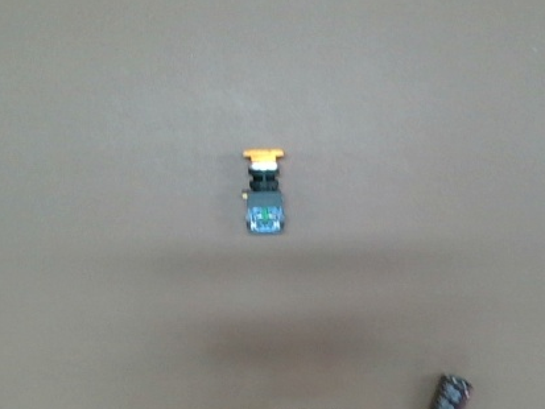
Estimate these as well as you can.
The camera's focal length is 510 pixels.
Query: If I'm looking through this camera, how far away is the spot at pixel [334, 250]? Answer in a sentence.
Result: From the viewpoint of this photo, the spot at pixel [334, 250] is 51.5 cm away.
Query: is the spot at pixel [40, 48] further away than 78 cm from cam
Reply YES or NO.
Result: NO
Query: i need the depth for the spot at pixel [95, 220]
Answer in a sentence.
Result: In this image, the depth of the spot at pixel [95, 220] is roughly 51.4 cm.
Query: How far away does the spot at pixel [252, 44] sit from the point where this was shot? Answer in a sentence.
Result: Relative to the camera, the spot at pixel [252, 44] sits at a depth of 50.5 cm.
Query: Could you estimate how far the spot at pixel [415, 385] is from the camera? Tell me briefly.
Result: The depth at the spot at pixel [415, 385] is 52.3 cm.
